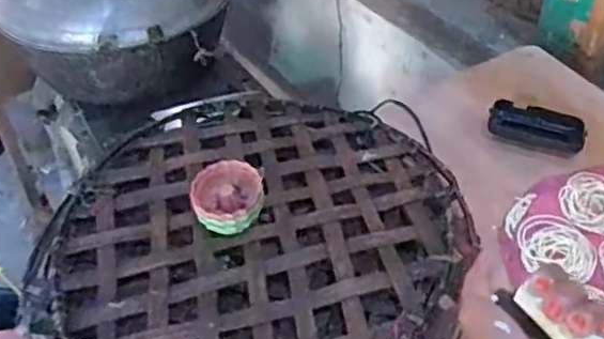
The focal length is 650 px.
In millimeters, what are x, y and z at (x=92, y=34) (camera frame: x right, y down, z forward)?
(-380, -249, 1229)

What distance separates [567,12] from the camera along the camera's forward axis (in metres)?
0.899

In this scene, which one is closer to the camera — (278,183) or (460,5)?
(278,183)

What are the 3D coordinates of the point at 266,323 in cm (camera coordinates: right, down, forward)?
(-2.7, 12.6, 56.4)

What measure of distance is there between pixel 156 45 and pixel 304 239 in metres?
0.751

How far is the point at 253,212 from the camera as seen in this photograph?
0.602m

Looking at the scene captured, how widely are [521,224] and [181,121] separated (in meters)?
0.377

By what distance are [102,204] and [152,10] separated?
27.08 inches

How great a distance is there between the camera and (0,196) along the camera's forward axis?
207.1 centimetres

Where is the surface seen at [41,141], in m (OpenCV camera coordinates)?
(-0.588, -0.069, 1.568)

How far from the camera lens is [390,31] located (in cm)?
123.4

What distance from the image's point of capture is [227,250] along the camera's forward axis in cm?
60.9

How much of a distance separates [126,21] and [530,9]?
718 millimetres

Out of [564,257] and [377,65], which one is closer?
[564,257]

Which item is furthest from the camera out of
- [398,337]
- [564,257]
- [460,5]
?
[460,5]

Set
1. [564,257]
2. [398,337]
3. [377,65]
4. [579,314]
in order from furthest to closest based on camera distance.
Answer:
[377,65] → [564,257] → [398,337] → [579,314]

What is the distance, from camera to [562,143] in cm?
72.3

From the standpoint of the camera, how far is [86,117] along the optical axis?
1341 millimetres

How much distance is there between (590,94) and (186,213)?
0.498m

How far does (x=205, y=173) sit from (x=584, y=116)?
1.457 ft

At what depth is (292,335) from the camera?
21.83 inches

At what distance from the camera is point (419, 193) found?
65.2 cm

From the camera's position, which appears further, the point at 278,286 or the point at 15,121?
the point at 15,121
